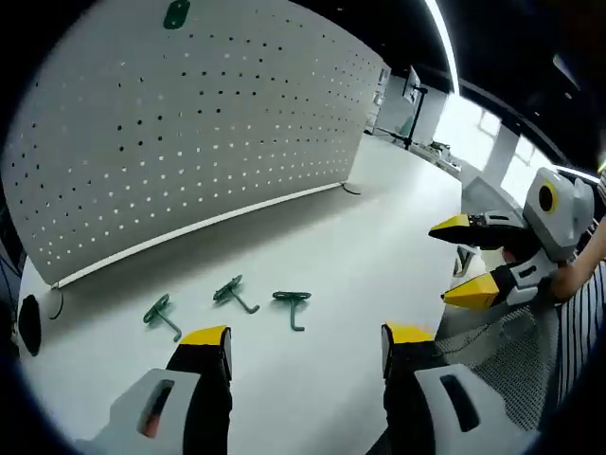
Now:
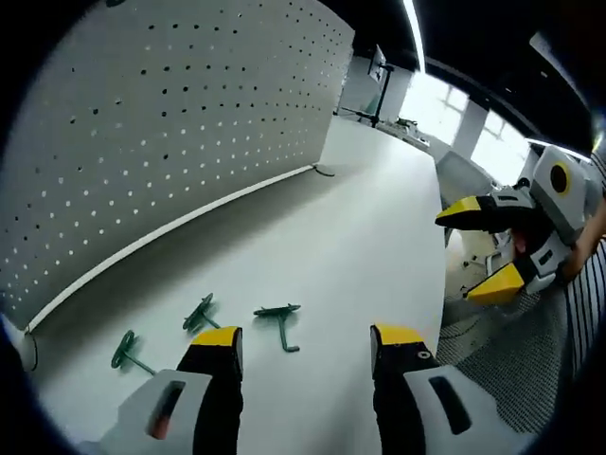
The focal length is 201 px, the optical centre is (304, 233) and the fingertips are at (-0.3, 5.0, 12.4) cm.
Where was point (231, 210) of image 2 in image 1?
[261, 216]
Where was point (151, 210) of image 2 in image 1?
[183, 210]
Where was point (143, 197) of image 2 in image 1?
[177, 198]
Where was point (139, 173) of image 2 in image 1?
[175, 178]
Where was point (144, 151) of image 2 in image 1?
[182, 160]
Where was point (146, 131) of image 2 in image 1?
[185, 144]
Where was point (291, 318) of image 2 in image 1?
[301, 304]
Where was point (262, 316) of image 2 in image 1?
[279, 298]
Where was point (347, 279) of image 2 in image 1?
[357, 281]
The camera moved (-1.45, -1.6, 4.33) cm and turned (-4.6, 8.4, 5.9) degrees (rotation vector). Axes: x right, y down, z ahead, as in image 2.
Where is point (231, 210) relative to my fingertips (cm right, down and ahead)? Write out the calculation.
Match in image 1: (261, 216)
Lens distortion: small
With the camera's turn undone = (261, 216) rotated by (4.6, -8.4, -5.9) degrees = (226, 205)
Parallax in x = 226 − 231 = -5 px, too small to triangulate
Depth by eye ≈ 28.8 cm
Right of the camera ≈ -11.0 cm
Down from the camera ≈ -3.4 cm
Offset = (right, down, depth) − fingertips = (-11.0, -3.4, 28.8) − (-0.3, 5.0, 12.4) = (-10.7, -8.4, 16.4) cm
Between the fingers? no
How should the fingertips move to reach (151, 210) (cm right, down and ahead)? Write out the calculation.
Match in image 1: (183, 210)
Lens distortion: too large to triangulate
Depth by eye ≈ 19.1 cm
Right of the camera ≈ -18.7 cm
Down from the camera ≈ -2.8 cm
Offset = (right, down, depth) − fingertips = (-18.7, -2.8, 19.1) − (-0.3, 5.0, 12.4) = (-18.4, -7.8, 6.7) cm
Between the fingers? no
